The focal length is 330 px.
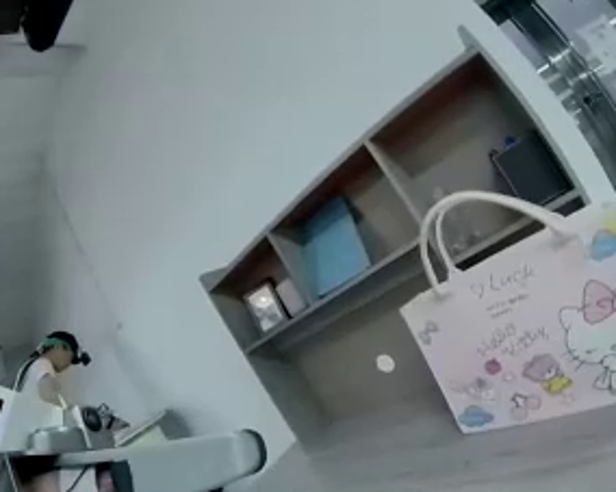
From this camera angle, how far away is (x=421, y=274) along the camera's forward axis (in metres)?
0.727

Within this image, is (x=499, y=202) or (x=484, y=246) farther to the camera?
(x=484, y=246)

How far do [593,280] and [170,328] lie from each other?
1.441 metres

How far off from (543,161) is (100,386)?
2.817 metres

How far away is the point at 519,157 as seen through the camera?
51.7 centimetres

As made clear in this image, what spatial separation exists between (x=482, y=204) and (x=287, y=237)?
1.469 feet

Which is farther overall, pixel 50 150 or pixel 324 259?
pixel 50 150

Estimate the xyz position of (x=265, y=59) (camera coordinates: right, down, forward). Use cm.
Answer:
(-11.1, -50.9, 87.7)

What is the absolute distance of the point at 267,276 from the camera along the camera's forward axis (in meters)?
0.978

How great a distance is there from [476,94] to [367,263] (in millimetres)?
409

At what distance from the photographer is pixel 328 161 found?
82.5 cm

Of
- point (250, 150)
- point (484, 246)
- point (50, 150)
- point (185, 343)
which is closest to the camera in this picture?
point (484, 246)

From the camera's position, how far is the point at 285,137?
2.897 ft

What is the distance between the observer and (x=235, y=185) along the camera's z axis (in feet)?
3.291

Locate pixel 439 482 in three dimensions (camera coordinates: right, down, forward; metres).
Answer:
(0.204, 0.345, 0.383)

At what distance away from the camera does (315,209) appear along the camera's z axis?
32.79 inches

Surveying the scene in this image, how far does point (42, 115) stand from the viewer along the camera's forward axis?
169.3 cm

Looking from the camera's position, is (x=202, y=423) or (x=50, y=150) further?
(x=50, y=150)

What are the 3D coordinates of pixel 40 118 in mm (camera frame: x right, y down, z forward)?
(-1575, -867, 1690)

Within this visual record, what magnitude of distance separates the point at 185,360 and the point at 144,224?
2.018ft

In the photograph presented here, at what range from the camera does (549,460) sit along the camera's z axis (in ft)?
0.967

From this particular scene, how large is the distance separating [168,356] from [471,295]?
1397 mm

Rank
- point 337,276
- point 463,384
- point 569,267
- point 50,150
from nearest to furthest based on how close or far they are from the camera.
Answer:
point 569,267, point 463,384, point 337,276, point 50,150
